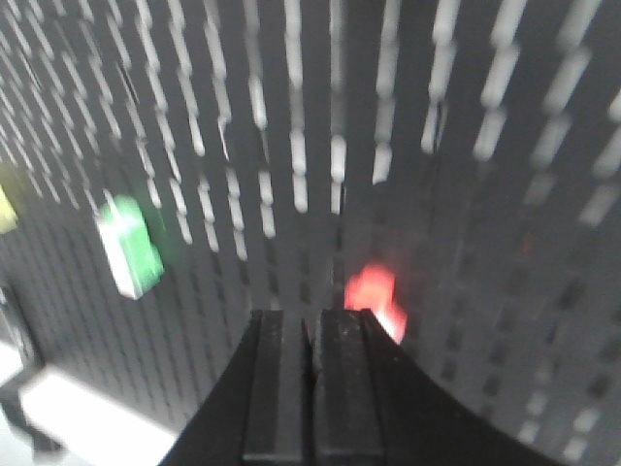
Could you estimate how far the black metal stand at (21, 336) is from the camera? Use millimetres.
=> About 383 mm.
